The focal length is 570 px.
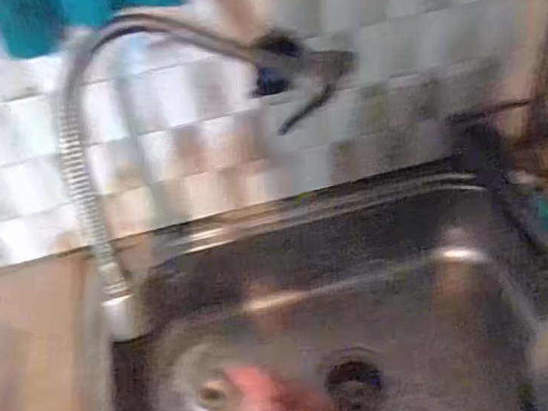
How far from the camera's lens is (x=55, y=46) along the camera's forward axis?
49.2 centimetres

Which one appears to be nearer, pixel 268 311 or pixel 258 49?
pixel 258 49

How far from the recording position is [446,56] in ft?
2.179

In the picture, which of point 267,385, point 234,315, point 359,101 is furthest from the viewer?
point 234,315

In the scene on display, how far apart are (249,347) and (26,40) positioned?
19.76 inches

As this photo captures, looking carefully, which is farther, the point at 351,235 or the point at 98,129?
the point at 351,235

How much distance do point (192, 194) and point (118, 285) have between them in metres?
0.261

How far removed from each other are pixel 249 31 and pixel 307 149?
0.181m

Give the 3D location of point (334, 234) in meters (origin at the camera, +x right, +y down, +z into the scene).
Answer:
(0.086, 0.040, 0.807)

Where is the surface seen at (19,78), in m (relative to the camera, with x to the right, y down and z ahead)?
(-0.246, -0.123, 0.556)

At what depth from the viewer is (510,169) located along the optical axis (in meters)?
0.732

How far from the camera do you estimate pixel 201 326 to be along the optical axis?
0.788m

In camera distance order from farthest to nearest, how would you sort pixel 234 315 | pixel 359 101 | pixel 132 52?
1. pixel 234 315
2. pixel 359 101
3. pixel 132 52

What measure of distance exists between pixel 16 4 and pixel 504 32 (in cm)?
50.6

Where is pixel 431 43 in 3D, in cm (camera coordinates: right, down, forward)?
(17.8, -18.3, 64.6)

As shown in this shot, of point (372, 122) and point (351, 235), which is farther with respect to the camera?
point (351, 235)

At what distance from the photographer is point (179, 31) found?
19.14 inches

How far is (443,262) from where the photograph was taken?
0.802 metres

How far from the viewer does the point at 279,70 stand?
62.5 centimetres

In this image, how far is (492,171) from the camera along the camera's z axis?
0.743 metres

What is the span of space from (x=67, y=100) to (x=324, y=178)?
1.334ft

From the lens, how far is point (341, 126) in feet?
2.323

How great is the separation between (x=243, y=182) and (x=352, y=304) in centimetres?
25.2
